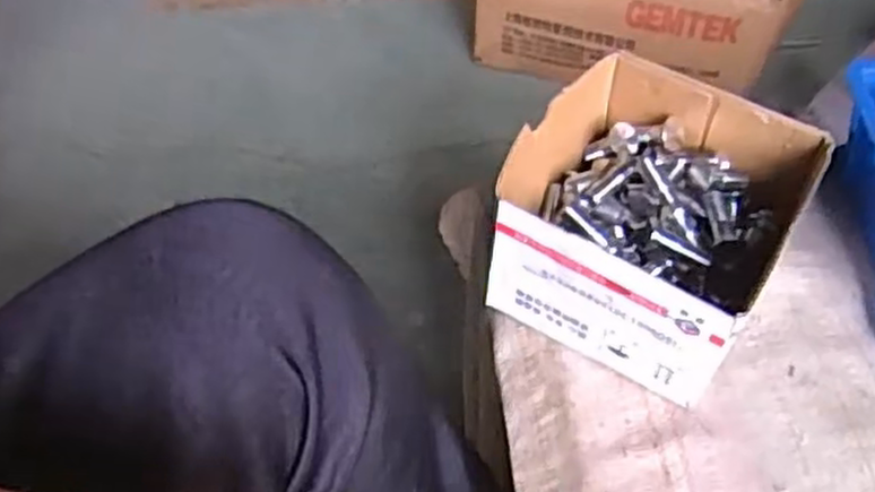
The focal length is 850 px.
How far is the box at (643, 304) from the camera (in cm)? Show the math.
Opposite edges: (707, 84), (569, 349)
Real span ≈ 16.4 cm
Span in the image = √((707 − 569)² + (349 − 84)²) = 299 px
Distance = focal length × real span / span in the image = 850 × 16.4 / 299 = 46.6 cm
